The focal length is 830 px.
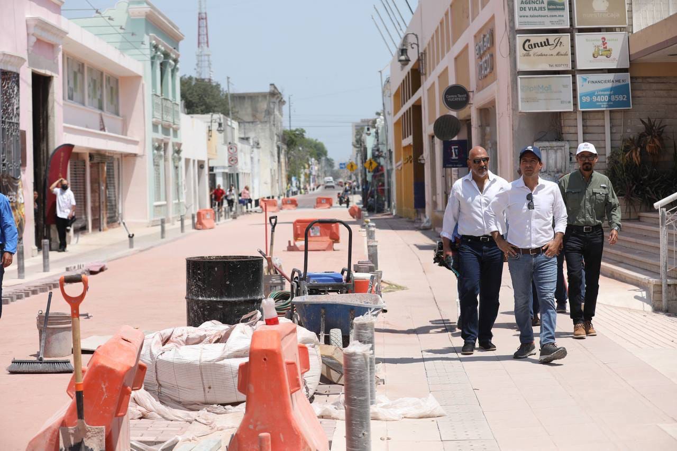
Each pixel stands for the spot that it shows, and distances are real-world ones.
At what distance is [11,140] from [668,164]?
14.5 metres

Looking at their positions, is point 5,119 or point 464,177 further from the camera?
point 5,119

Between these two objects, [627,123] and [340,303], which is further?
[627,123]

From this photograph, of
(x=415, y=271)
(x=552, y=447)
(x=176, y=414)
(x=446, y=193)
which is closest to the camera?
(x=552, y=447)

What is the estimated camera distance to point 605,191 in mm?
8633

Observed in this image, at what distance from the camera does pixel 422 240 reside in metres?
24.8

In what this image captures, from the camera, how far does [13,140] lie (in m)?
19.5

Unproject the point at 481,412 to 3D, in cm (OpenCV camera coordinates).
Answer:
(105, 137, 607)

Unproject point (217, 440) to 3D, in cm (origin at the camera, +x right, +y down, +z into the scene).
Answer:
(-77, 136, 526)

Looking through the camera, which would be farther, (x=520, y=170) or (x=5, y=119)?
(x=5, y=119)

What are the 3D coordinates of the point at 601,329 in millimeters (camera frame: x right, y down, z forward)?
(2928, 1154, 9219)

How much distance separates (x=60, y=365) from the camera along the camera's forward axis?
25.6 ft

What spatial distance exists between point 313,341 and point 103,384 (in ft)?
8.27

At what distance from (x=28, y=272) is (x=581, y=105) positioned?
11830 millimetres

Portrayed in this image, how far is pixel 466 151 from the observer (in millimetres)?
22422

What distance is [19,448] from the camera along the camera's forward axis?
542cm

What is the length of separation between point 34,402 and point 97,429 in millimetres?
2486

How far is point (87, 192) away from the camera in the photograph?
2947cm

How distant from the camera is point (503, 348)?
832 centimetres

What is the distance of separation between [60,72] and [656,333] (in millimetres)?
19498

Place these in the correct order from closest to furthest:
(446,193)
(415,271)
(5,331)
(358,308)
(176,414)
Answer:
(176,414), (358,308), (5,331), (415,271), (446,193)

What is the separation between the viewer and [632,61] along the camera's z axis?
16.6 m

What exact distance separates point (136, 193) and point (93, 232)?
5.59 meters
